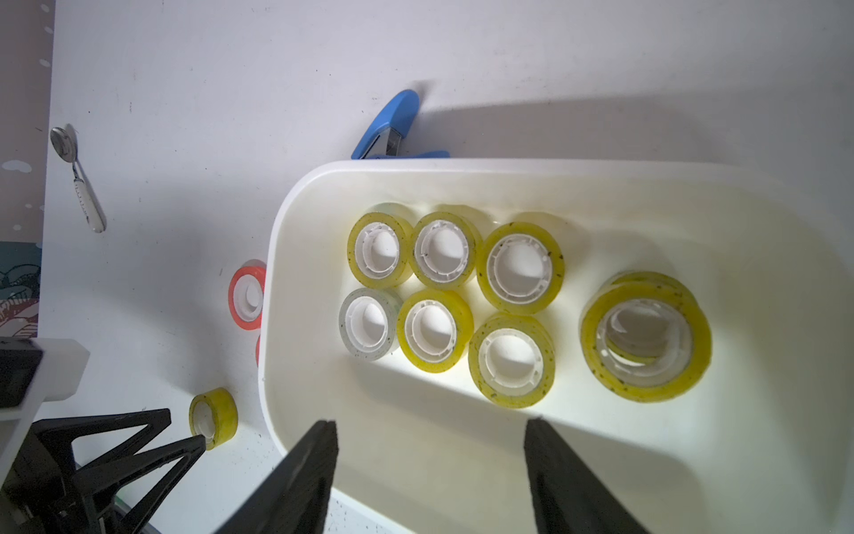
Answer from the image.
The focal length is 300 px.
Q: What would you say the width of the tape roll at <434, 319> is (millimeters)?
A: 49 mm.
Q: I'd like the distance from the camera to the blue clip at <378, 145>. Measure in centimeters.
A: 20.6 cm.
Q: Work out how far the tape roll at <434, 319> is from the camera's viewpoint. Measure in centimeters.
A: 20.6 cm.
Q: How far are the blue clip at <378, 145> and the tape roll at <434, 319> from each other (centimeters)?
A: 11.8 cm.
